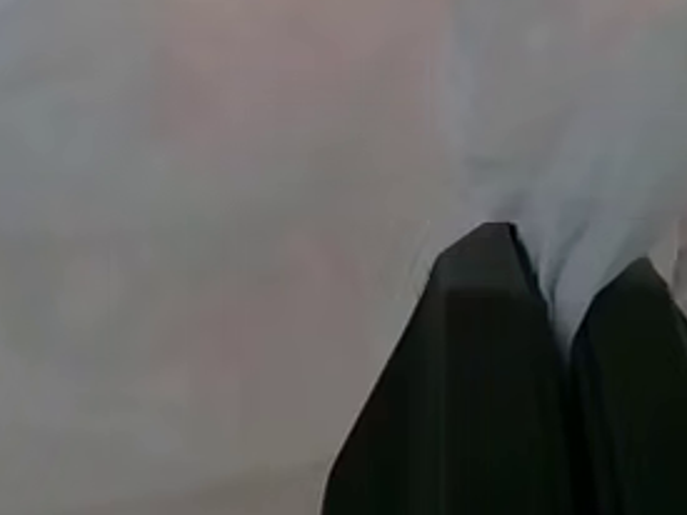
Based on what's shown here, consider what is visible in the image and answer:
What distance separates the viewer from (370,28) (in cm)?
12.7

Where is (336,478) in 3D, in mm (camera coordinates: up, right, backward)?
(-15, 0, -71)

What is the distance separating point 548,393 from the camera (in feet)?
0.226

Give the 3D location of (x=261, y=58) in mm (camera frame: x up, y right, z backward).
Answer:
(27, -11, -135)

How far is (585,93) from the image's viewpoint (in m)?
0.098

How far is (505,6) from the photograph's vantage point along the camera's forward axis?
0.109 meters

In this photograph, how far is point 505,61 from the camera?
106 mm

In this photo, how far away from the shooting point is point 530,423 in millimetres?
65

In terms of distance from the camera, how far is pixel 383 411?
0.236 ft

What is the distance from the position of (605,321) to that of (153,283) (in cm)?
8.2

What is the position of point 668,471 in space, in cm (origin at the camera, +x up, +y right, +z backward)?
(-1.3, 2.0, -6.2)

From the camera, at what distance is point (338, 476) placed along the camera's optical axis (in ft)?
0.234

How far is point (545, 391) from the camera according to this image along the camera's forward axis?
2.70 inches
